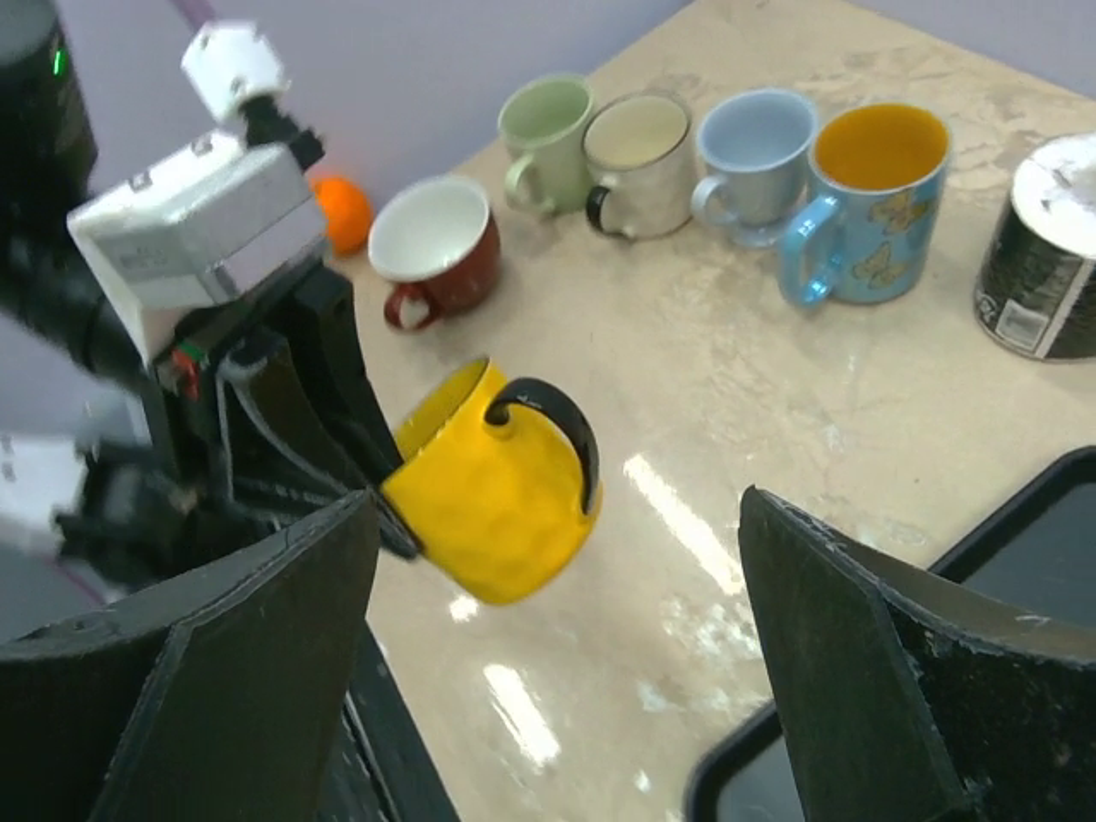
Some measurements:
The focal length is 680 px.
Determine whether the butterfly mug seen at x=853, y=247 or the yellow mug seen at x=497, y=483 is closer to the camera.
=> the yellow mug
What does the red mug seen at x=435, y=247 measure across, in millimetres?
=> 109 millimetres
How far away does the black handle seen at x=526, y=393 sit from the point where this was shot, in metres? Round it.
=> 0.26 metres
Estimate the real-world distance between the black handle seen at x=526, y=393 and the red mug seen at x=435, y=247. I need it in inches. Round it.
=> 16 inches
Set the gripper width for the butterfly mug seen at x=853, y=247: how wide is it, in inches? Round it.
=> 3 inches
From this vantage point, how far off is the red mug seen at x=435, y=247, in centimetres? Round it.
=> 61 centimetres
